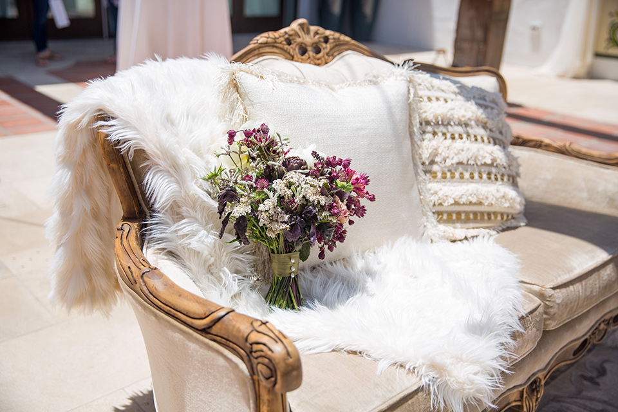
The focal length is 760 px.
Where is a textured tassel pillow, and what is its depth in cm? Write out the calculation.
Pixel: (463, 161)
Opposite edges: (445, 80), (480, 234)
Span in the image = √((480 − 445)² + (234 − 80)²) = 158 px
True span ≈ 44.9 cm
Distance = focal length × true span / span in the image = 760 × 44.9 / 158 = 216.0 cm
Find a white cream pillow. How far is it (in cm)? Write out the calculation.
Pixel: (346, 136)
Opposite edges: (234, 64), (423, 219)
Span in the image = √((423 − 234)² + (219 − 64)²) = 244 px
True span ≈ 62.5 cm
Distance = focal length × true span / span in the image = 760 × 62.5 / 244 = 194.7 cm
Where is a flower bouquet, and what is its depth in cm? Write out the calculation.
Pixel: (286, 203)
Opposite edges: (232, 131), (324, 254)
Span in the image = √((324 − 232)² + (254 − 131)²) = 154 px
True span ≈ 33.0 cm
Distance = focal length × true span / span in the image = 760 × 33.0 / 154 = 162.9 cm
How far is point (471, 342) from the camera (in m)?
1.692
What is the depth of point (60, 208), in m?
1.745
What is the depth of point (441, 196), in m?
2.102
